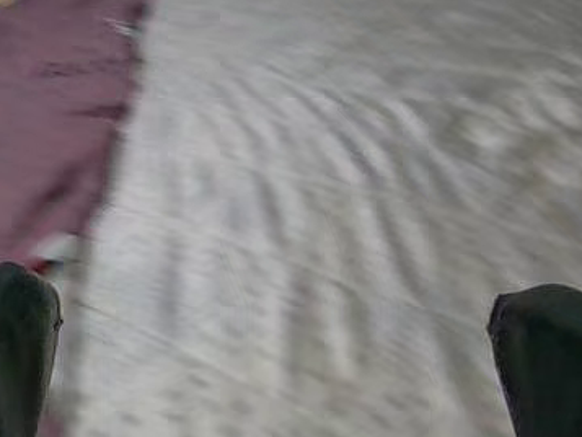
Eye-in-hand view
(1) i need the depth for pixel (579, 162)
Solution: Around 20.6 inches.
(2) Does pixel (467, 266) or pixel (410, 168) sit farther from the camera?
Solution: Pixel (410, 168).
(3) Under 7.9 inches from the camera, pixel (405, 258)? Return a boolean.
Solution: False
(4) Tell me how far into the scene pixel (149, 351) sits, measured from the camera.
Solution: Around 13.5 inches.
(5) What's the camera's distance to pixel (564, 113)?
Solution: Around 23.9 inches.
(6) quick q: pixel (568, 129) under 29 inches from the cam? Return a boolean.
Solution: True
